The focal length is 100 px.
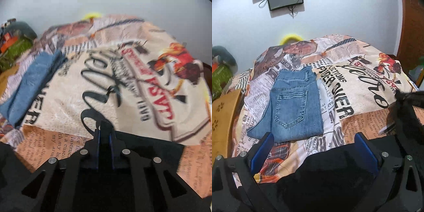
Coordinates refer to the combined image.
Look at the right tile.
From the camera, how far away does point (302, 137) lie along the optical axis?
245mm

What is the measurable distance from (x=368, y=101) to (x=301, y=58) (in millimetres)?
394

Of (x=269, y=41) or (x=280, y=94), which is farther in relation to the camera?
(x=269, y=41)

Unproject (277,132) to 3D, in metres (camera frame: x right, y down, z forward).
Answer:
(-0.118, 0.077, 0.273)

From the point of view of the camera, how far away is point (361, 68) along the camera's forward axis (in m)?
0.356

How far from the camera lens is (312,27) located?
0.998 metres

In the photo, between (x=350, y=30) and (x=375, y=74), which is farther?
(x=350, y=30)

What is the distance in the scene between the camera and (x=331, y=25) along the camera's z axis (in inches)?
40.07

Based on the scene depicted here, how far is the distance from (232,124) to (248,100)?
168 mm

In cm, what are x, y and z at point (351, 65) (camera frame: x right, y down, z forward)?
(15.0, -17.7, 39.5)

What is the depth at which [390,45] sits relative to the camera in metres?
1.396

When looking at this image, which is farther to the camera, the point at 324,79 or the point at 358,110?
the point at 324,79

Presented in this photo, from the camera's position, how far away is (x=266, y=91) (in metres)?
0.379

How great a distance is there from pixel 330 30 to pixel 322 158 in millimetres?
1455

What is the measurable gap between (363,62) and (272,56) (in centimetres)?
48.5

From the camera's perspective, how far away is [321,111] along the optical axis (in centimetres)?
30.4

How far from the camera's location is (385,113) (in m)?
0.251
